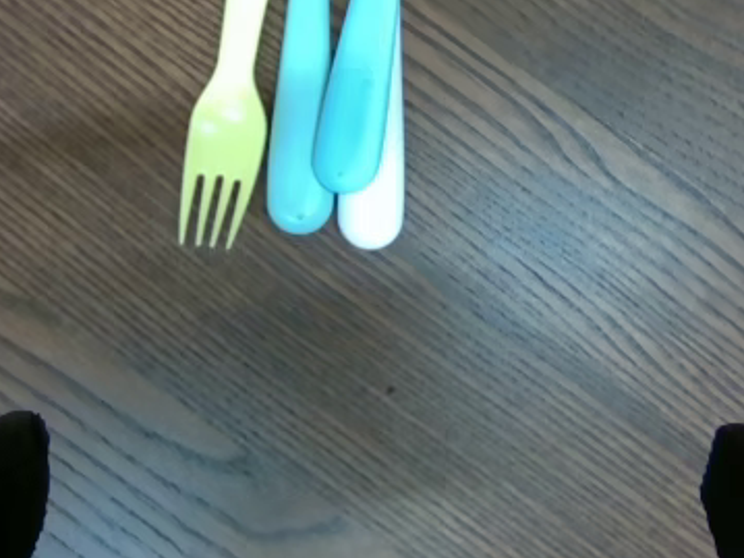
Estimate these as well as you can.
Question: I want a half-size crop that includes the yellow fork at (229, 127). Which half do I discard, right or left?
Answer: right

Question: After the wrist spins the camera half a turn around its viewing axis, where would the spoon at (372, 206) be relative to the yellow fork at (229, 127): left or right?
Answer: left

